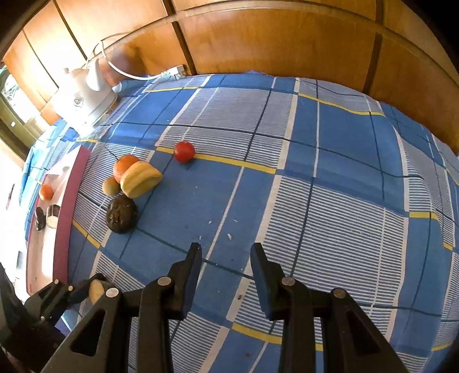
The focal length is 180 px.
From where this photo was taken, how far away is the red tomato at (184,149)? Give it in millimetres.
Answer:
193
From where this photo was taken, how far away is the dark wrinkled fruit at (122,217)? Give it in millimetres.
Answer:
168
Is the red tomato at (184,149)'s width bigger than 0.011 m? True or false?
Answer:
true
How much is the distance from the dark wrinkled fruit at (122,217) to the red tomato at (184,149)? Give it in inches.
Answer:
4.1
